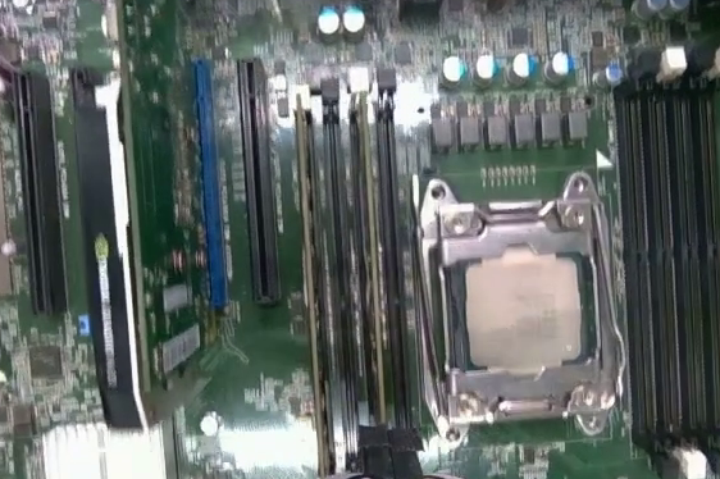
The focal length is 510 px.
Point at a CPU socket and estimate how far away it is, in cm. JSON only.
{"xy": [524, 311], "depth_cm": 19.0}
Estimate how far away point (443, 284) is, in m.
0.192
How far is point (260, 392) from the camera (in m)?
0.195
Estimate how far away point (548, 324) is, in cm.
19.1
